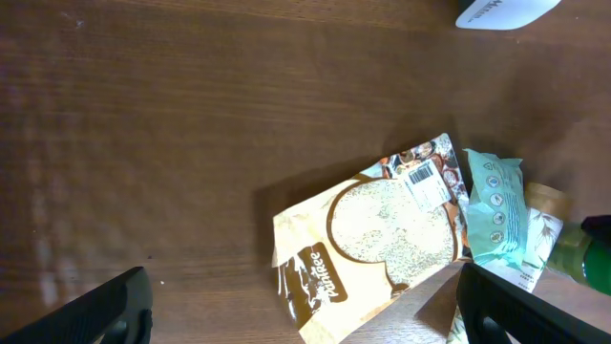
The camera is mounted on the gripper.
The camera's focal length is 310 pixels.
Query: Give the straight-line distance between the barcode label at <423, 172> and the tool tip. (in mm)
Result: Approximately 270 millimeters.
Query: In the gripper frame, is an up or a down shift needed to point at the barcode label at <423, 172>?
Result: Down.
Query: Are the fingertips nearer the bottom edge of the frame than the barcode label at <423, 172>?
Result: Yes.
